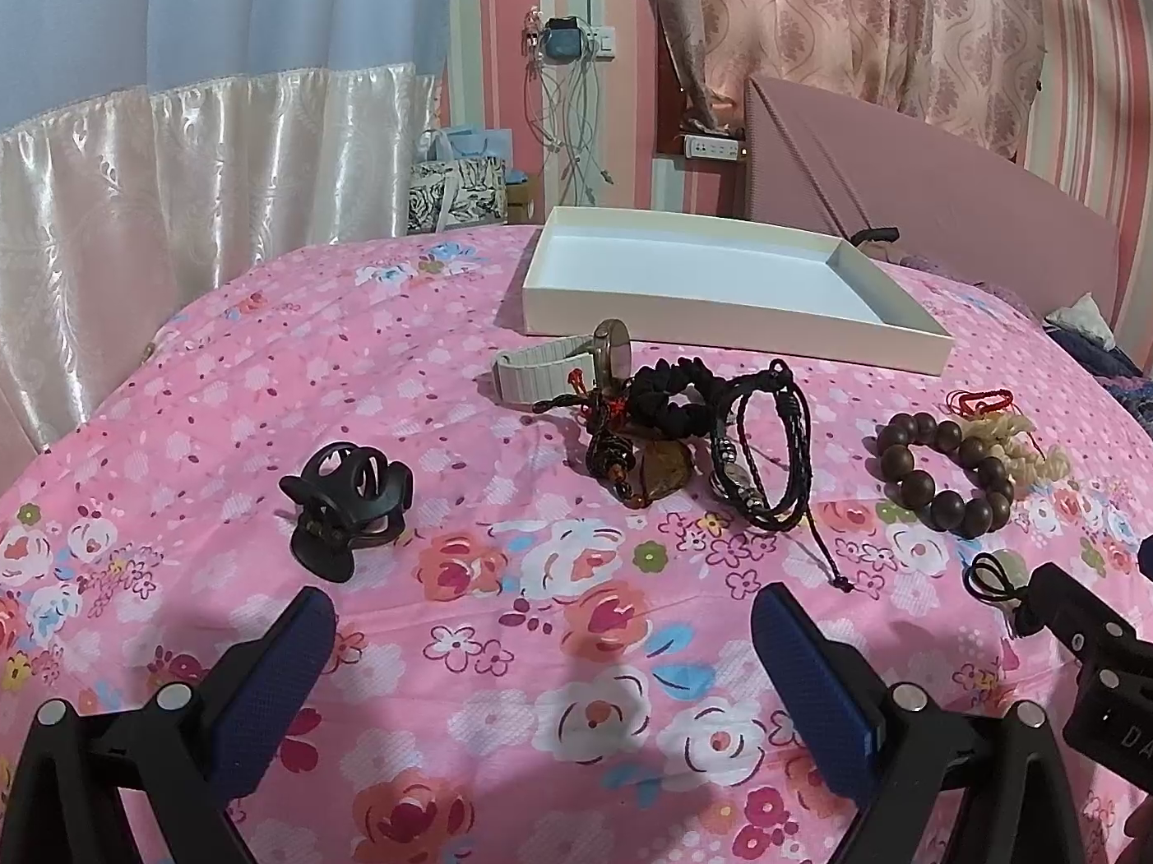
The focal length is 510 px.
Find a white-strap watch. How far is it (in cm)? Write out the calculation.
Pixel: (529, 376)
Edges: (498, 389), (630, 348)
Span in the image = √((630 − 498)² + (389 − 348)²) = 138 px
Physical span ≈ 7.5 cm
Distance from the camera = focal length × physical span / span in the image = 510 × 7.5 / 138 = 27.7 cm
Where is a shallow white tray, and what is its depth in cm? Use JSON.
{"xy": [684, 279], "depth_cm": 41.2}
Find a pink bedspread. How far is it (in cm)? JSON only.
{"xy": [542, 765], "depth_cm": 13.1}
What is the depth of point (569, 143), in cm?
115.4
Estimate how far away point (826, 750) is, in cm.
6.6
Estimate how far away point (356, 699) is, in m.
0.147
